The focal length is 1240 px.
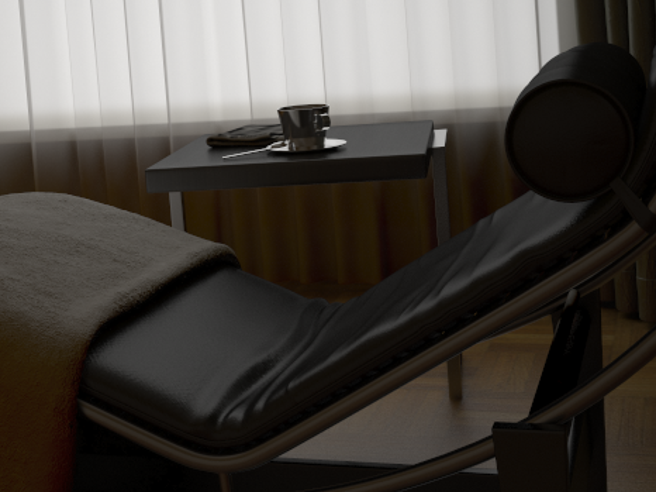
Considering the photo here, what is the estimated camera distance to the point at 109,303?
1.64m

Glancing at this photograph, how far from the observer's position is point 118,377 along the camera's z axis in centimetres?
153

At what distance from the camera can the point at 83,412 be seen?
4.97 ft

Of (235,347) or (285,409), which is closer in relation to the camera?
(285,409)

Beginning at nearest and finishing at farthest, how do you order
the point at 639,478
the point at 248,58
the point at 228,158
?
the point at 639,478 → the point at 228,158 → the point at 248,58

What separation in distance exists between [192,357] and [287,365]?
0.45ft

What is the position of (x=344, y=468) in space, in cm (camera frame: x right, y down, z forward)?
(2, 30, 176)

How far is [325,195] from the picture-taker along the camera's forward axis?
3.33 m

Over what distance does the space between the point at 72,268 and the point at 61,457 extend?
12.8 inches

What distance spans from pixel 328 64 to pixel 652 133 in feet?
6.46

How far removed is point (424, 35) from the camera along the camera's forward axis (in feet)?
10.3

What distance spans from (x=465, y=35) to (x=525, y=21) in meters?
0.15

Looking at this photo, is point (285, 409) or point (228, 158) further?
point (228, 158)

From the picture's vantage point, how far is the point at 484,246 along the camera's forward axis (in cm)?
159

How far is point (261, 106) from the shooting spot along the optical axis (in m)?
3.28

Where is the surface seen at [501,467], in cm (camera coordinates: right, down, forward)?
(18, 23, 136)

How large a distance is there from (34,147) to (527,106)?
7.85 ft

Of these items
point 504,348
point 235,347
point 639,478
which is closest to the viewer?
point 235,347

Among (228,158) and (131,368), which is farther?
(228,158)

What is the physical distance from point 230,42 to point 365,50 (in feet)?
1.23

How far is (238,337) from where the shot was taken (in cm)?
175

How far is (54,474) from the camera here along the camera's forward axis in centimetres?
150

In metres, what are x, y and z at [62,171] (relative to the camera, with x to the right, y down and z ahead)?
(-0.75, -0.21, 3.49)
